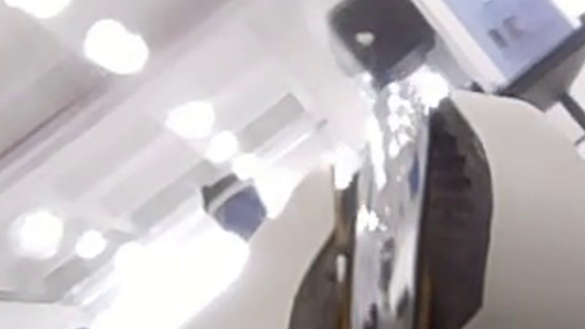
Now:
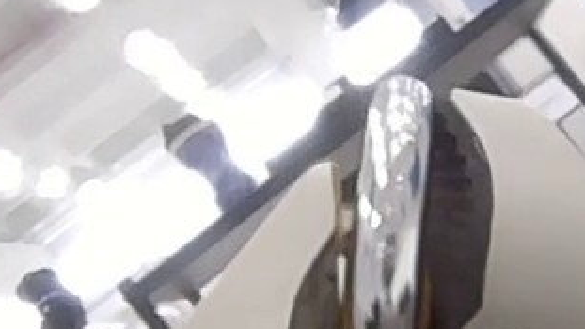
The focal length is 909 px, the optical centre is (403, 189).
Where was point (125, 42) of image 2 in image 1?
[166, 108]
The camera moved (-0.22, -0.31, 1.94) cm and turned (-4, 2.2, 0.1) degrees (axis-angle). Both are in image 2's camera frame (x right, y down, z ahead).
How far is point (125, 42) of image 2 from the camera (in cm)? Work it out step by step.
In image 1: (166, 108)
Lens distortion: small
Without the rotation = (166, 108) rotated by (4, -2.2, -0.1) degrees = (126, 43)
Parallax in x = 126 - 125 = 1 px, too small to triangulate
Estimated depth ≈ 543.8 cm
